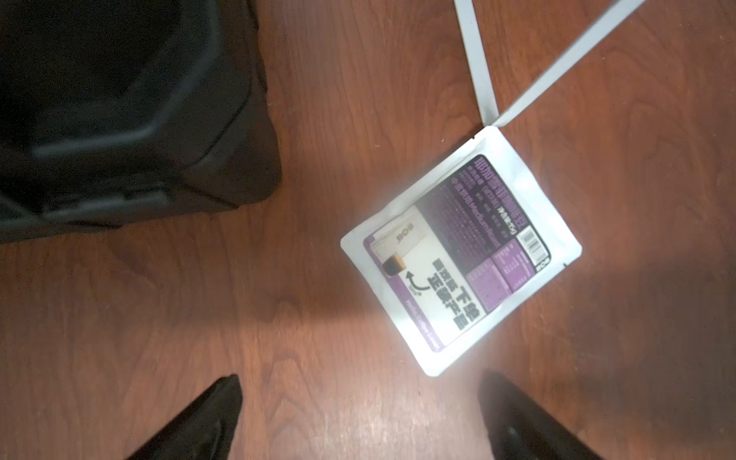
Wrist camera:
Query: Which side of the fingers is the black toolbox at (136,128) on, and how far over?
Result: Left: 0.047 metres
